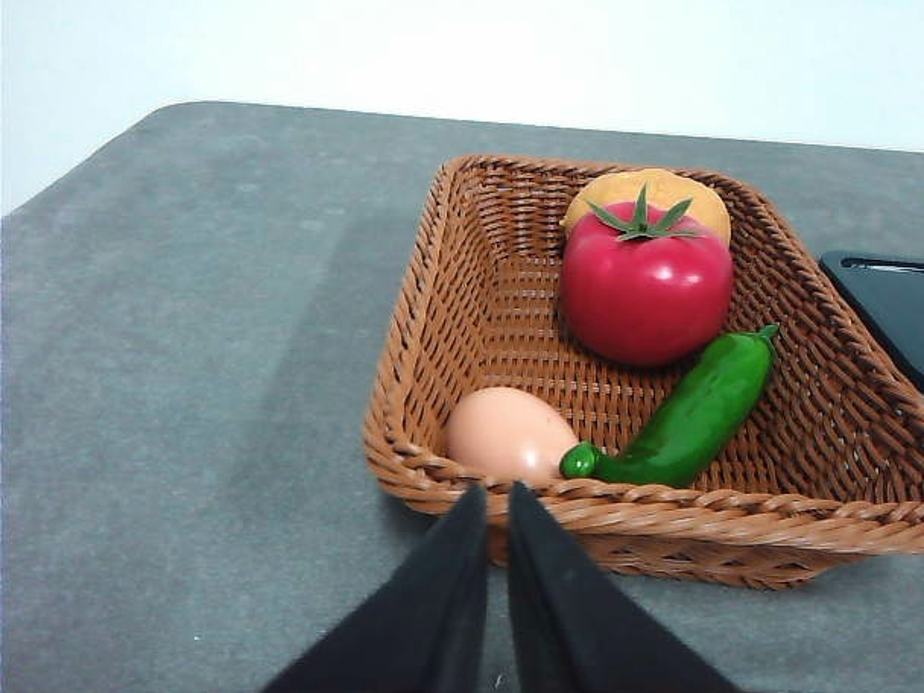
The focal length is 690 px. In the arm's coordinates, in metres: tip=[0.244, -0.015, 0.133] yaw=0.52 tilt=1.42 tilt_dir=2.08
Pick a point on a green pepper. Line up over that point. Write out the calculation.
Green pepper: pixel (693, 414)
Spot straight below the gripper: below the picture
Offset right in the picture ≈ 0.081 m
Offset up in the picture ≈ 0.132 m
Picture right, in the arm's axes = (cos(yaw), sin(yaw)) = (cos(0.52), sin(0.52)) = (0.868, 0.497)
Picture up, in the arm's axes = (-sin(yaw), cos(yaw)) = (-0.497, 0.868)
Move = offset right × picture right + offset up × picture up = 0.081 × (0.868, 0.497) + 0.132 × (-0.497, 0.868) = (0.005, 0.155) m
Goal = tip + move = (0.244, -0.015) + (0.005, 0.155) = (0.249, 0.140) m
Length of the move = √(0.005² + 0.155²) = 0.155 m
Already lined up (within 0.02 m)? 0.155 ≥ 0.02, so no
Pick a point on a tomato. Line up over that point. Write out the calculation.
Tomato: pixel (648, 287)
Spot straight below the gripper: below the picture
Offset right in the picture ≈ 0.067 m
Offset up in the picture ≈ 0.182 m
Picture right, in the arm's axes = (cos(yaw), sin(yaw)) = (cos(0.52), sin(0.52)) = (0.868, 0.497)
Picture up, in the arm's axes = (-sin(yaw), cos(yaw)) = (-0.497, 0.868)
Move = offset right × picture right + offset up × picture up = 0.067 × (0.868, 0.497) + 0.182 × (-0.497, 0.868) = (-0.032, 0.191) m
Goal = tip + move = (0.244, -0.015) + (-0.032, 0.191) = (0.212, 0.176) m
Length of the move = √((-0.032)² + 0.191²) = 0.194 m
Already lined up (within 0.02 m)? 0.194 ≥ 0.02, so no
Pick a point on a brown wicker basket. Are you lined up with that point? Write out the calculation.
Brown wicker basket: pixel (455, 275)
Spot straight below the gripper: below the picture
Offset right in the picture ≈ -0.019 m
Offset up in the picture ≈ 0.217 m
Picture right, in the arm's axes = (cos(yaw), sin(yaw)) = (cos(0.52), sin(0.52)) = (0.868, 0.497)
Picture up, in the arm's axes = (-sin(yaw), cos(yaw)) = (-0.497, 0.868)
Move = offset right × picture right + offset up × picture up = -0.019 × (0.868, 0.497) + 0.217 × (-0.497, 0.868) = (-0.124, 0.179) m
Goal = tip + move = (0.244, -0.015) + (-0.124, 0.179) = (0.120, 0.164) m
Length of the move = √((-0.124)² + 0.179²) = 0.218 m
Lined up (within 0.02 m)? 0.218 ≥ 0.02, so no
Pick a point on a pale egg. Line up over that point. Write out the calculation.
Pale egg: pixel (511, 435)
Spot straight below the gripper: below the picture
Offset right in the picture ≈ 0.007 m
Offset up in the picture ≈ 0.101 m
Picture right, in the arm's axes = (cos(yaw), sin(yaw)) = (cos(0.52), sin(0.52)) = (0.868, 0.497)
Picture up, in the arm's axes = (-sin(yaw), cos(yaw)) = (-0.497, 0.868)
Move = offset right × picture right + offset up × picture up = 0.007 × (0.868, 0.497) + 0.101 × (-0.497, 0.868) = (-0.044, 0.091) m
Goal = tip + move = (0.244, -0.015) + (-0.044, 0.091) = (0.200, 0.076) m
Length of the move = √((-0.044)² + 0.091²) = 0.101 m
Already lined up (within 0.02 m)? 0.101 ≥ 0.02, so no
